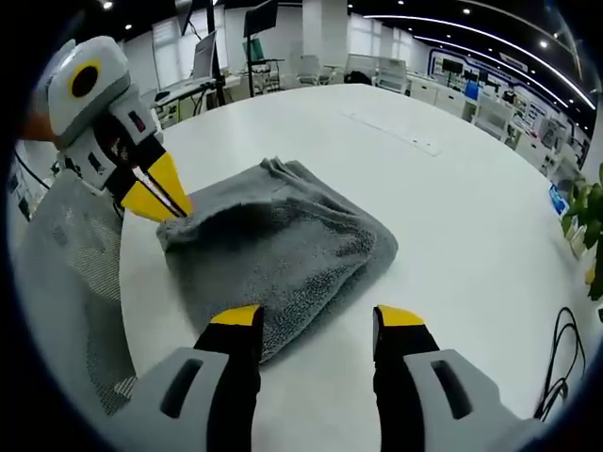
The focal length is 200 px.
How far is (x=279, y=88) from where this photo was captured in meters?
2.39

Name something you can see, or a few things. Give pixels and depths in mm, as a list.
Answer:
- table [452, 207]: 238 mm

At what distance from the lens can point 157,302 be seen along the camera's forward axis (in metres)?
0.15

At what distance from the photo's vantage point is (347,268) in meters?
0.14

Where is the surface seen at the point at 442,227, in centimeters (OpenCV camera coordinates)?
(16.5, 0.9, 21.4)

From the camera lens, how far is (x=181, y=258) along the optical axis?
0.17m

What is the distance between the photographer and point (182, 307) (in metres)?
0.15

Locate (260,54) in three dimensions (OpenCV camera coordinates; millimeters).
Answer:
(-473, -1539, 1320)

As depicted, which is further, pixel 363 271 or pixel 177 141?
pixel 177 141

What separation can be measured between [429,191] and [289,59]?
16.887 ft

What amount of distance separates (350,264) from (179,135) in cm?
63.2

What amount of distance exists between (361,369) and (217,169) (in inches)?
13.71

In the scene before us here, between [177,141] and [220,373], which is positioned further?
[177,141]

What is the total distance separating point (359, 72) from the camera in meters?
1.99

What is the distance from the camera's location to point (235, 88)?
6.129 ft

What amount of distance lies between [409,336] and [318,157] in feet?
0.99

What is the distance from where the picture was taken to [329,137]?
0.38 m

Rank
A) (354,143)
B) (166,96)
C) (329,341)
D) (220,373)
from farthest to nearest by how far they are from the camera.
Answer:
(166,96) → (354,143) → (329,341) → (220,373)
